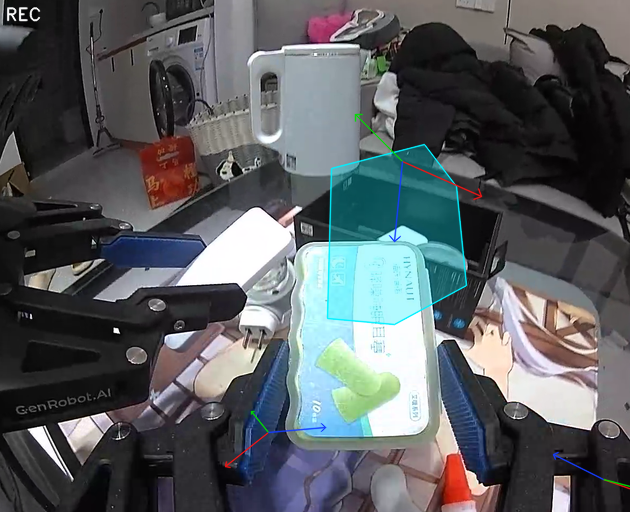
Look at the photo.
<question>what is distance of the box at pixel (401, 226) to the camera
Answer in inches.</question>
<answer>13.9</answer>
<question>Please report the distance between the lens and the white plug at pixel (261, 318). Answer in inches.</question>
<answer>9.8</answer>
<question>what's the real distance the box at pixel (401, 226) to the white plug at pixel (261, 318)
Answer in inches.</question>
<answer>7.4</answer>
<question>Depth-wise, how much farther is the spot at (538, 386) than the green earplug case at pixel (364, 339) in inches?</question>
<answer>4.0</answer>
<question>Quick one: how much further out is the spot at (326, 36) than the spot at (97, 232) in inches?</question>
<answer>40.1</answer>
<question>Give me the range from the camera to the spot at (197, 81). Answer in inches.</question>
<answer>53.5</answer>
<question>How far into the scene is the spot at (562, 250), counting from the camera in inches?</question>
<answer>14.8</answer>
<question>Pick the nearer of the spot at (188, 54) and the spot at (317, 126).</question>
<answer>spot at (317, 126)</answer>
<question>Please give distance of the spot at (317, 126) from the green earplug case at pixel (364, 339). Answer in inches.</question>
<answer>18.2</answer>
